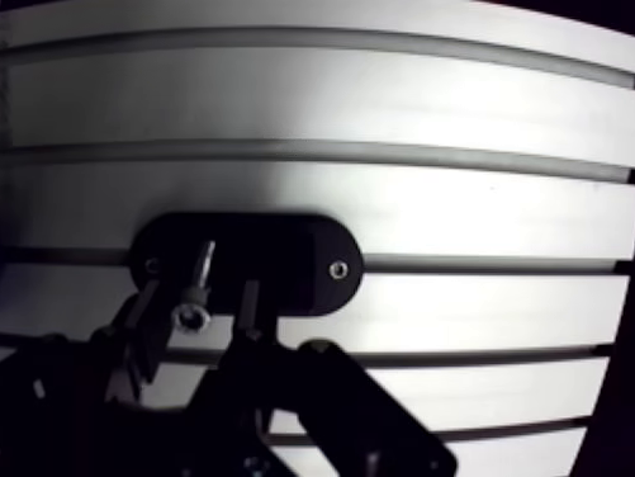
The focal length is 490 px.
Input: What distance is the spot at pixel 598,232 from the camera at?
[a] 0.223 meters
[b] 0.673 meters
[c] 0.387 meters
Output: a
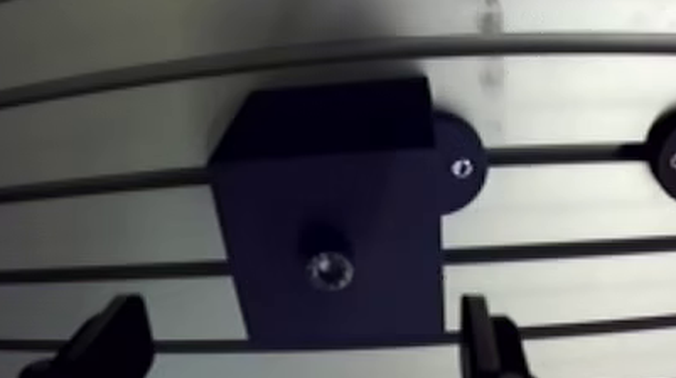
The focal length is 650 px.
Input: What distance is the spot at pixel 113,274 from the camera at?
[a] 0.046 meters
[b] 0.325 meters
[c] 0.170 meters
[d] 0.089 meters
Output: b
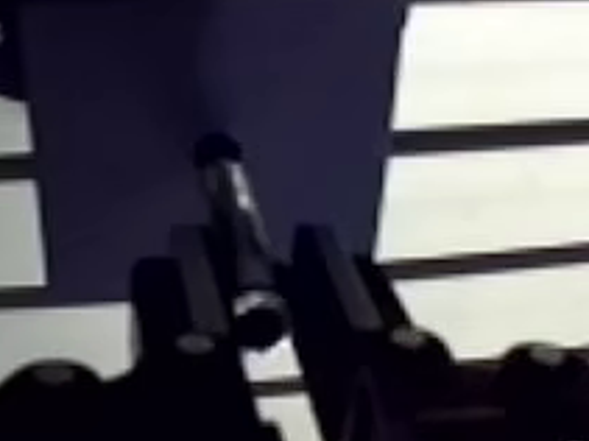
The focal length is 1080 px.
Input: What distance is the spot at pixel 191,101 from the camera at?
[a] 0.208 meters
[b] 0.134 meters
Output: a
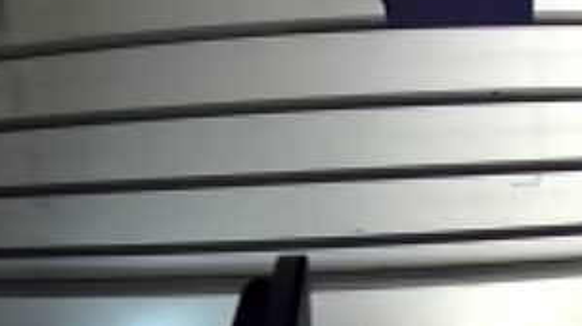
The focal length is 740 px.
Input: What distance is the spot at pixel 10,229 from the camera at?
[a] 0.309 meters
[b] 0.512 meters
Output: b
